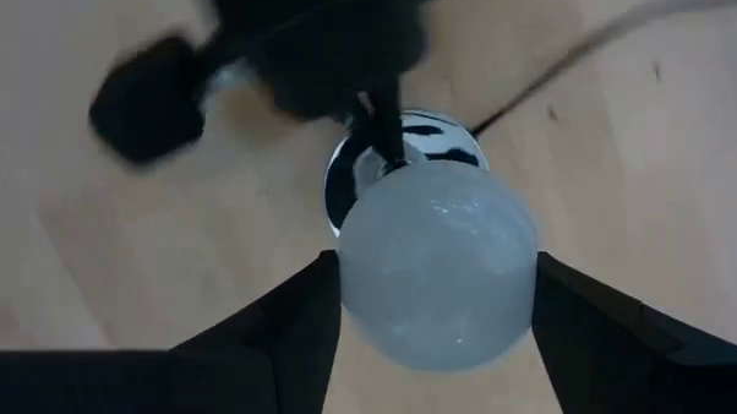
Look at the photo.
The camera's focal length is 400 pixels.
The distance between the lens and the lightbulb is 9.8 cm.
